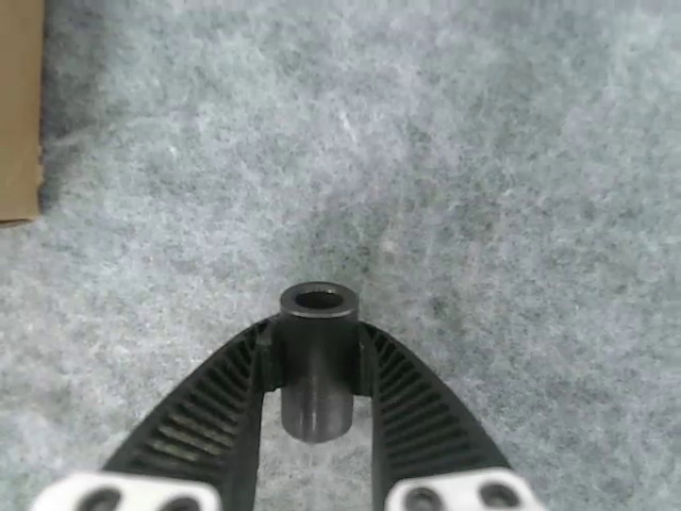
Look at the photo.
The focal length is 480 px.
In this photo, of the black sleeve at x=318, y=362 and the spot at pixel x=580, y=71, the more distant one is the spot at pixel x=580, y=71.
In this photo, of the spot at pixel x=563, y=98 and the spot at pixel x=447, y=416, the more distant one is the spot at pixel x=563, y=98.
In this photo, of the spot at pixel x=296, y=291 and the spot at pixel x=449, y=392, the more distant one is the spot at pixel x=296, y=291.
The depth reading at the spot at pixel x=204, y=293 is 143 mm.
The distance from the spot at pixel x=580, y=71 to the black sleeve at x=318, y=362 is 108 mm.
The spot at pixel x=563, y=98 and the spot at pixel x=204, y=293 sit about 117 mm from each other.
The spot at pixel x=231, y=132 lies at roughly 137 mm from the camera.
